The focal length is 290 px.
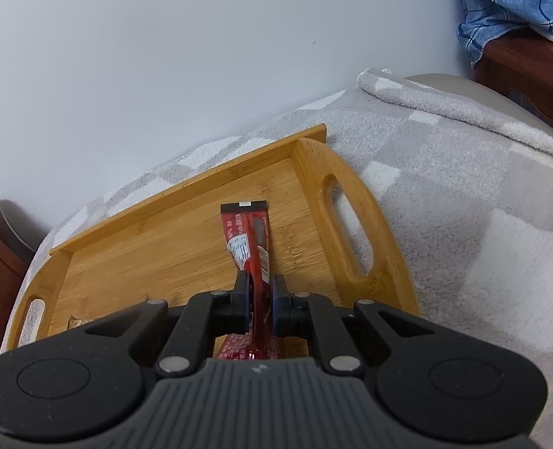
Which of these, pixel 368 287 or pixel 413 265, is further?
pixel 413 265

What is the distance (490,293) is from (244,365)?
0.15m

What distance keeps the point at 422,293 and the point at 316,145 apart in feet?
0.45

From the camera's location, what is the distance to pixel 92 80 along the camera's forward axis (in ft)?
1.12

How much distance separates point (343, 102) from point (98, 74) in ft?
1.21

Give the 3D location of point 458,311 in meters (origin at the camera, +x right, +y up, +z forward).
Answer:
(0.103, -0.050, 0.137)

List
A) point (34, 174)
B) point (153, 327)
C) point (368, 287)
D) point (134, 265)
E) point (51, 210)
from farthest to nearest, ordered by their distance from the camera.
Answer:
point (51, 210) → point (34, 174) → point (134, 265) → point (368, 287) → point (153, 327)

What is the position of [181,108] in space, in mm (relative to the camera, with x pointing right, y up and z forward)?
(-146, 179, 410)

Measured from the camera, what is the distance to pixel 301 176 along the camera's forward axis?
24.8 cm

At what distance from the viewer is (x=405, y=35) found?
1.201 feet

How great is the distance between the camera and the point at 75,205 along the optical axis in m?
0.49

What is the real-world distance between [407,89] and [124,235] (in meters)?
0.37

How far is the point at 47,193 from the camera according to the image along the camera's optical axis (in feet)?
1.50

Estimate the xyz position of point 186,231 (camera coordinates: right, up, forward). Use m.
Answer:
(-0.081, -0.007, 0.256)

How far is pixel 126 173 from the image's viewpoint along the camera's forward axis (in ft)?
1.54

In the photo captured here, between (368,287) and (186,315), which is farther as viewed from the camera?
(368,287)

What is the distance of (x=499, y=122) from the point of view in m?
0.21

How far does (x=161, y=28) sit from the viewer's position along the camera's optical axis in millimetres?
316

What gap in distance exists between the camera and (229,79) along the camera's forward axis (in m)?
0.39

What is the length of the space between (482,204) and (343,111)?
220mm

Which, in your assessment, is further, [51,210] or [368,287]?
[51,210]

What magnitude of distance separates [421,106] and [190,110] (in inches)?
12.97

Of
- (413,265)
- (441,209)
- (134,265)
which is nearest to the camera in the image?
(413,265)
